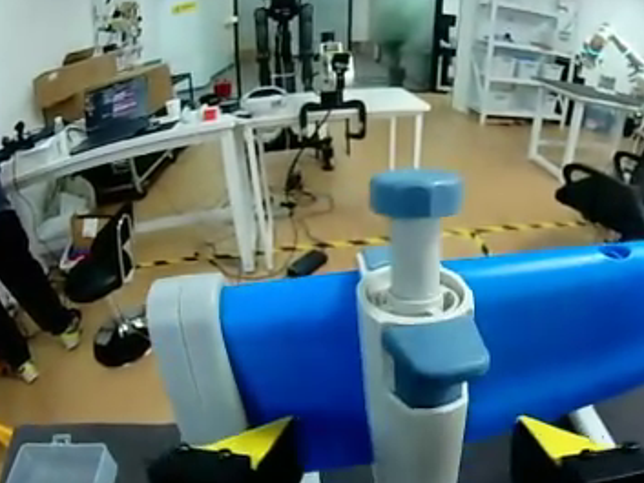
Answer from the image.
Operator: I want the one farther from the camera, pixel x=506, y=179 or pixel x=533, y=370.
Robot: Pixel x=506, y=179
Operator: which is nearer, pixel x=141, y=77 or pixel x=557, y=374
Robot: Pixel x=557, y=374
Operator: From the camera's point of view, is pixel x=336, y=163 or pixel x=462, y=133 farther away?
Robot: Pixel x=462, y=133
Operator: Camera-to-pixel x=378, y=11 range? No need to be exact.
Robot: 4.8 metres
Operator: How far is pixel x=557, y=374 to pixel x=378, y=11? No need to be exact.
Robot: 5.8 metres
